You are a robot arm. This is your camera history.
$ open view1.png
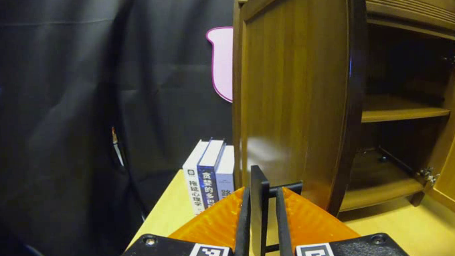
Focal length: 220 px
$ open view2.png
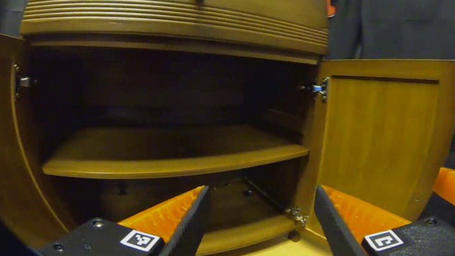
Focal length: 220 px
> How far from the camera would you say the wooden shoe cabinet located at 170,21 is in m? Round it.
about 0.25 m
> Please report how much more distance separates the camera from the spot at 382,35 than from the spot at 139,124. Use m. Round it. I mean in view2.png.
about 0.19 m
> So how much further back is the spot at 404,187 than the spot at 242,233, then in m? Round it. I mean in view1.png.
about 0.37 m
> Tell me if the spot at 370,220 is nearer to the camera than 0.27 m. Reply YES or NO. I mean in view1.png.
NO
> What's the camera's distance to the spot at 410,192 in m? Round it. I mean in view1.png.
about 0.44 m
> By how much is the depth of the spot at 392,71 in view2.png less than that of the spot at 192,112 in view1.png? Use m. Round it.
0.56 m
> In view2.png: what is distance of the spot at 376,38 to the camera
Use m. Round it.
about 0.83 m
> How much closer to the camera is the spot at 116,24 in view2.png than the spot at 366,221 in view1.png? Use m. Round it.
0.28 m
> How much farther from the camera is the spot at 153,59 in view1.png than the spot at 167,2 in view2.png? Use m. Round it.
0.44 m
